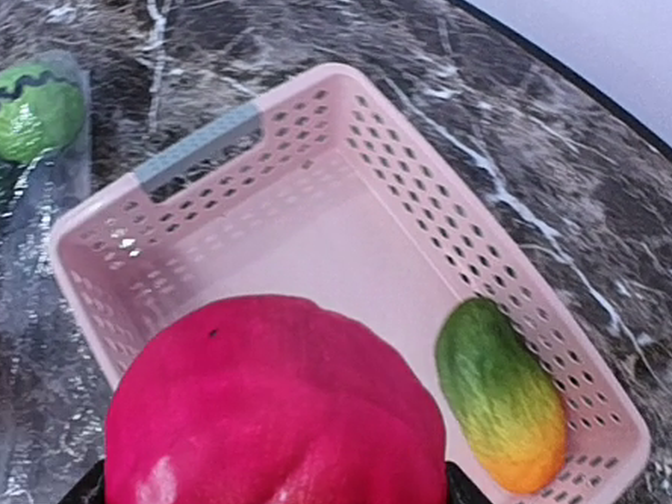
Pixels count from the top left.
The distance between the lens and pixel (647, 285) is 356 millimetres.
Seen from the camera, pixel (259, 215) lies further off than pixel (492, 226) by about 79 millimetres.
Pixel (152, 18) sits 413 millimetres from the camera.
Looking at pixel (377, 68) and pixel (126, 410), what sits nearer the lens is pixel (126, 410).
